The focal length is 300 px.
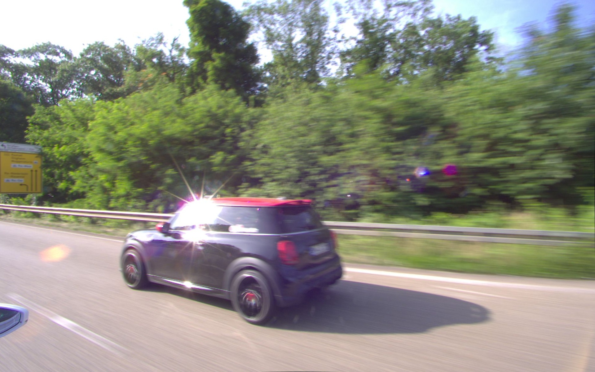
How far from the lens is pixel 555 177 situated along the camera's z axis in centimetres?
986

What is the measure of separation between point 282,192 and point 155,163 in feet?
23.4

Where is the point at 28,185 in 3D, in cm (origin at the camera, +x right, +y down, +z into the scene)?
(-2066, -47, 2338)

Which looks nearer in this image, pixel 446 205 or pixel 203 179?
pixel 446 205

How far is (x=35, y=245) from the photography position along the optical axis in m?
8.37

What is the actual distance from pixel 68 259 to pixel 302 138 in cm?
924

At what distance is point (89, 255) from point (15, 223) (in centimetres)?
1098

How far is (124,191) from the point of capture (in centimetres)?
1647

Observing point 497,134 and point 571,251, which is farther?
point 497,134

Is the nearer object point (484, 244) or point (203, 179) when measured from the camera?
point (484, 244)

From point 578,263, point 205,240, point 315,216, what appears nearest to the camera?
point 315,216

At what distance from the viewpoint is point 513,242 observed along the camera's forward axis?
6.55 m

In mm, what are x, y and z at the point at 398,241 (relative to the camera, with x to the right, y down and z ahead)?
(2338, 1104, 7094)

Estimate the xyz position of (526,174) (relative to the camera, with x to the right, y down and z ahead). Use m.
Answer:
(7.32, -0.51, 9.76)

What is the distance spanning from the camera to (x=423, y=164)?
1118 centimetres

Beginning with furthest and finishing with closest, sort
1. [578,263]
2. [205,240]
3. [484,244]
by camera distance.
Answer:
[484,244] > [578,263] > [205,240]

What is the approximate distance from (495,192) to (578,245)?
5.94 metres

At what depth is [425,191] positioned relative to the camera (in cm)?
1154

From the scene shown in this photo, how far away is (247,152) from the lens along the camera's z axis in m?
16.0

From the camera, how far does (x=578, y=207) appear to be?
10110 millimetres

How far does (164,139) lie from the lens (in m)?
16.2

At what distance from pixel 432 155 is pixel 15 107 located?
125ft

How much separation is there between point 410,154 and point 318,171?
386 centimetres
